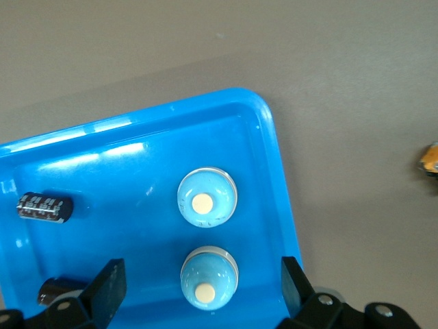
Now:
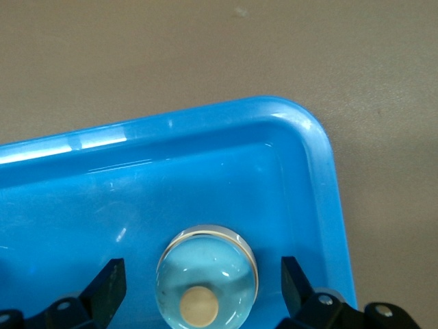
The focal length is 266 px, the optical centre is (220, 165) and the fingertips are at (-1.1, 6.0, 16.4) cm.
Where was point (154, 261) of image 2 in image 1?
[175, 191]
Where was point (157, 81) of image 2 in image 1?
[171, 81]
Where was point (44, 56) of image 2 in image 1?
[100, 68]
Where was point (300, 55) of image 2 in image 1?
[257, 60]
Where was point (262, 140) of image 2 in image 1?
[235, 114]
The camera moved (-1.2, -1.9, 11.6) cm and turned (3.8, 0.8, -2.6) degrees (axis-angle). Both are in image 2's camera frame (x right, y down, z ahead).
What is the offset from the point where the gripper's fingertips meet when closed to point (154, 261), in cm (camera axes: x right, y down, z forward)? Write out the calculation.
Same point in image 1: (175, 191)
Lens distortion: small
Corrected for the turn = (175, 191) rotated by (-3.8, -0.8, 2.6) degrees = (169, 207)
Disparity in y = 207 - 261 = -54 px
Pixels from centre = 207 - 165 = 42 px
Depth = (focal length * move down - pixels from centre * move ahead) / disparity = (266 * (-1.9) - 42 * 11.6) / (-54) = (-505.4 - 487.2) / (-54) = -992.6 / (-54) = 18.4 cm
Right of the camera = (x - centre x) * depth / focal length = (154 - 220) * 18.4 / 266 = -4.6 cm
Down from the camera = (y - centre y) * depth / focal length = (261 - 165) * 18.4 / 266 = 6.6 cm
From the fingertips = (right, down, depth) - fingertips = (-4.6, 6.6, 18.4) - (-1.1, 6.0, 16.4) = (-3.5, 0.6, 2.0) cm
If I closed now, would that point be between the fingertips? no
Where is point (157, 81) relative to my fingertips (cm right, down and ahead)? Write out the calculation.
Same point in image 1: (171, 81)
Lens distortion: small, but the shift is too small to rely on once the turn is undone
Depth ≈ 17.6 cm
Right of the camera = (x - centre x) * depth / focal length = (157 - 220) * 17.6 / 266 = -4.2 cm
Down from the camera = (y - centre y) * depth / focal length = (81 - 165) * 17.6 / 266 = -5.6 cm
From the fingertips = (right, down, depth) - fingertips = (-4.2, -5.6, 17.6) - (-1.1, 6.0, 16.4) = (-3.1, -11.6, 1.2) cm
If I closed now, would that point be between the fingertips? no
